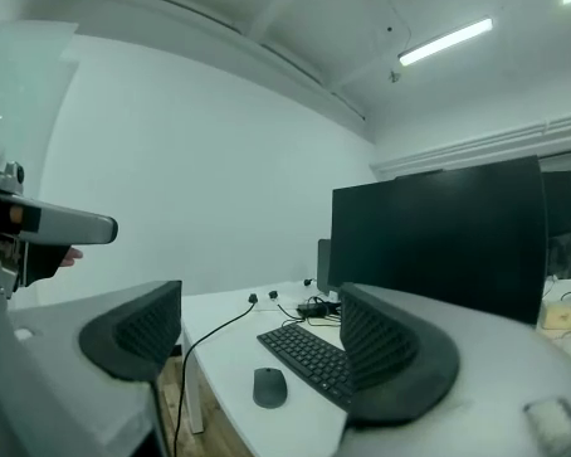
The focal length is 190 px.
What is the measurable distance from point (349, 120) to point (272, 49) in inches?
74.06

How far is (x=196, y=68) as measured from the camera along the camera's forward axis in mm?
1178

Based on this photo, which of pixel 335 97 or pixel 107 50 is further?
pixel 335 97

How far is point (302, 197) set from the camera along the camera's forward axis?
6.608ft

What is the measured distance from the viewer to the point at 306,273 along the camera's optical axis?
2.07m

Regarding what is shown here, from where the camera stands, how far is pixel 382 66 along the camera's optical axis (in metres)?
2.18

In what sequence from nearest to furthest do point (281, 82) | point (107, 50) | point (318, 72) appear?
point (107, 50), point (281, 82), point (318, 72)

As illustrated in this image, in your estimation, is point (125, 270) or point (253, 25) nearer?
point (125, 270)

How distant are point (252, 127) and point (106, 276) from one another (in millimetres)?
1670

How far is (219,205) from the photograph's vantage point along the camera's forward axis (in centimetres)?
140.6

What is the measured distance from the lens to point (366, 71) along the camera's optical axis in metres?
2.17

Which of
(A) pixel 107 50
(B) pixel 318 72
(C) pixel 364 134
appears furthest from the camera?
(C) pixel 364 134

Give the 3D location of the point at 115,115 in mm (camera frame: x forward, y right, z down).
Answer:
(824, -1151, -731)

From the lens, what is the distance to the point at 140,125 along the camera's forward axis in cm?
95.4

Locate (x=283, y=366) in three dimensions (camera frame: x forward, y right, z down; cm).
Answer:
(40.1, 0.4, 31.5)

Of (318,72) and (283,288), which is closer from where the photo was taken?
(283,288)

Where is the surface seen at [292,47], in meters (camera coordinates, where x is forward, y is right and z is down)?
(2.003, 0.202, -2.576)

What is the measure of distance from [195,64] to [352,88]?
2.83 m

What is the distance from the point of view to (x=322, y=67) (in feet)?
7.83

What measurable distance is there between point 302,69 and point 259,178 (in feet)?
6.86

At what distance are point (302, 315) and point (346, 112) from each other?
3.62 meters

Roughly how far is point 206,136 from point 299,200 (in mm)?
1119

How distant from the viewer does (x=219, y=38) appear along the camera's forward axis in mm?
1485
